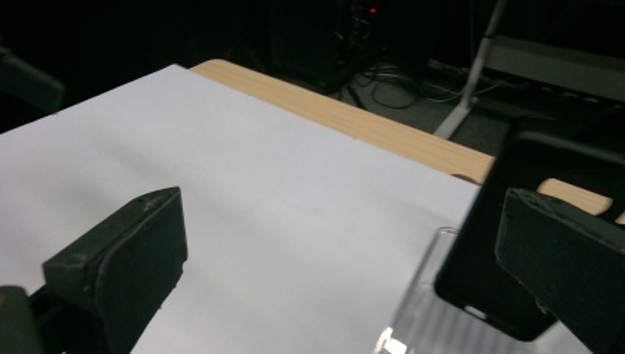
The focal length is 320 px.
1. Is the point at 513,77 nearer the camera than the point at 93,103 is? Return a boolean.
false
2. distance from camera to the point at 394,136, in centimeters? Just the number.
47.2
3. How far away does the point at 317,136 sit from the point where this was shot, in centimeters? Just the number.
43.9
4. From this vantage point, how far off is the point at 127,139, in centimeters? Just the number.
43.8
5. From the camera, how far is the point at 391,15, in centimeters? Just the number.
179.9
